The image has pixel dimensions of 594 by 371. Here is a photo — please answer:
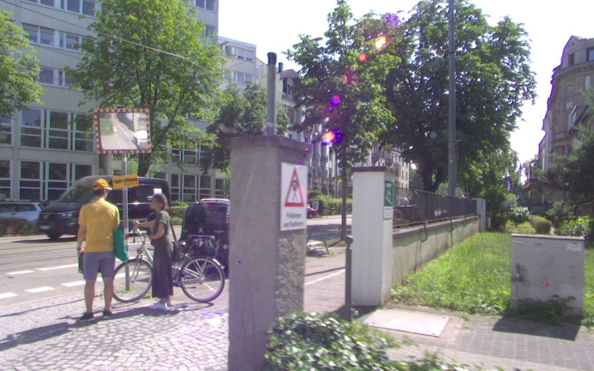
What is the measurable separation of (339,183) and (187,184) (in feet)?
112

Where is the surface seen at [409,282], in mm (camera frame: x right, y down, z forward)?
(1869, 1563, 7368)

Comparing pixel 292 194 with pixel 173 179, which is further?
pixel 173 179

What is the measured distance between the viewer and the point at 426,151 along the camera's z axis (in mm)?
28941

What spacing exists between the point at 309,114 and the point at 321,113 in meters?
2.92

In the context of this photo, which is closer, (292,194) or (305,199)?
(292,194)

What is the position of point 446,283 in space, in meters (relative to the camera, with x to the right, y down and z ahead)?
(2.43, 1.54, 7.24)

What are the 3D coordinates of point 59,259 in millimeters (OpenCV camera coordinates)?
(-6256, 1868, 11085)

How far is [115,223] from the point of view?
561 centimetres

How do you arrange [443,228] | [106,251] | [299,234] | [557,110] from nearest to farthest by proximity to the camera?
1. [299,234]
2. [106,251]
3. [443,228]
4. [557,110]

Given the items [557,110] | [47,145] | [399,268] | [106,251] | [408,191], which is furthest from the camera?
[557,110]

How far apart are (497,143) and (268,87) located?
29.1 m

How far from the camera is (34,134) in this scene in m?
34.6

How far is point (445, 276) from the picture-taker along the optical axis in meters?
8.14

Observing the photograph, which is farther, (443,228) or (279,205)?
(443,228)

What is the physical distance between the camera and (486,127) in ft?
89.3

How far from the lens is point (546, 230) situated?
75.7ft

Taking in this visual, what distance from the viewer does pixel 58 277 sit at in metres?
8.63

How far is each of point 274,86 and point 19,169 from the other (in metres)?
32.9

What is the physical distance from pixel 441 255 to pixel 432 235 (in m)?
0.46

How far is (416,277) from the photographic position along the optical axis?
7956mm

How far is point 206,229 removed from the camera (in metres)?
9.38

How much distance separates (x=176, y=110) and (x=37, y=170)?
14.8 metres
